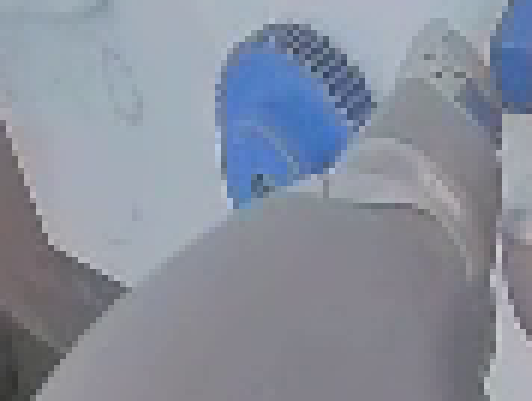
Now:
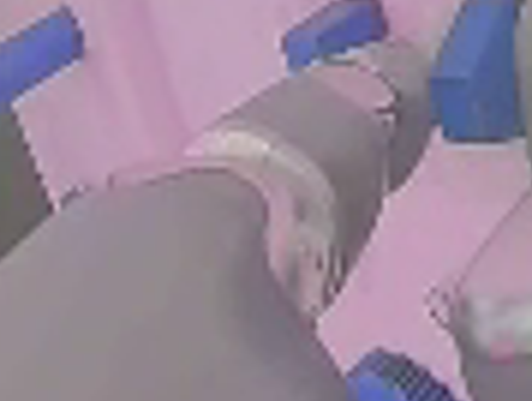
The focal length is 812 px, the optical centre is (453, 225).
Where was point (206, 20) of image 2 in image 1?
out of view
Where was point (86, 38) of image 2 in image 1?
out of view
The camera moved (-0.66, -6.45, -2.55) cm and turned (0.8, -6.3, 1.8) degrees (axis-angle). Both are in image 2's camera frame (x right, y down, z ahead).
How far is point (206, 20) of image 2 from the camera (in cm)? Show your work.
Match in image 1: out of view, so can't triangulate
Depth ≈ 21.5 cm
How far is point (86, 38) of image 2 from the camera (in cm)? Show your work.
Match in image 1: out of view, so can't triangulate
Depth ≈ 25.0 cm
